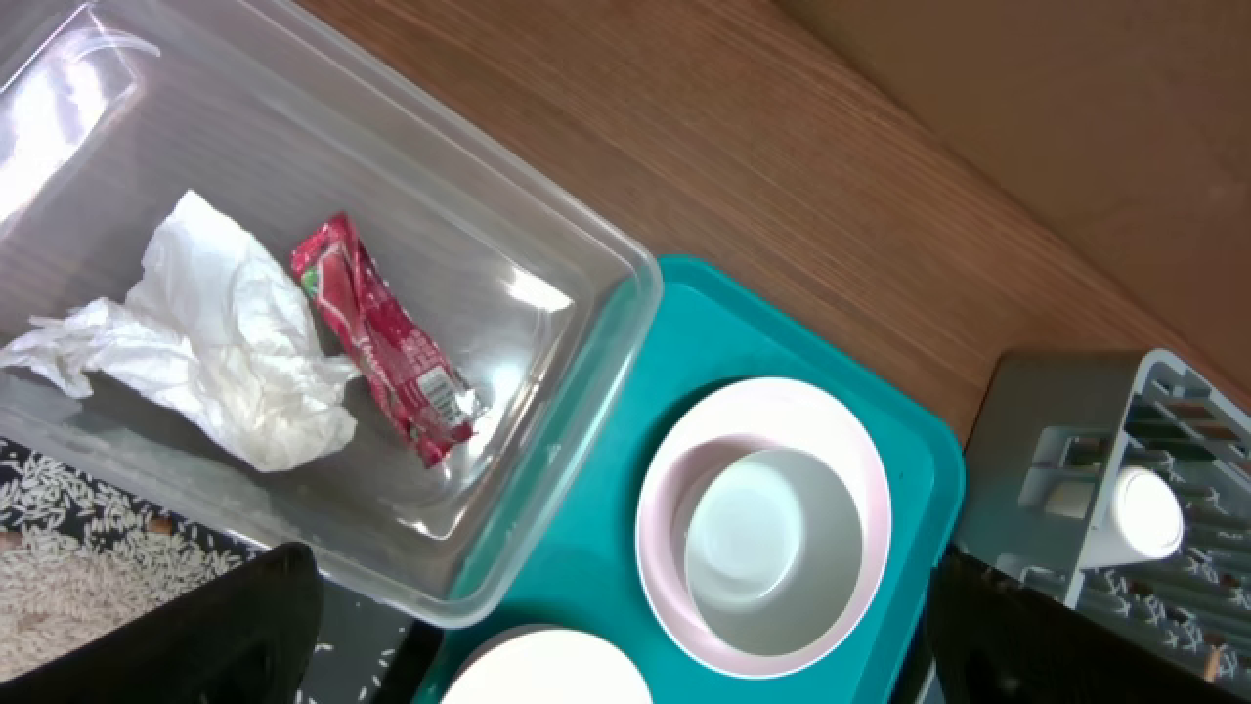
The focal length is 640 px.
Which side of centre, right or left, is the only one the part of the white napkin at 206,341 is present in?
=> left
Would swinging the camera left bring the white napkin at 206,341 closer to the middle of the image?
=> yes
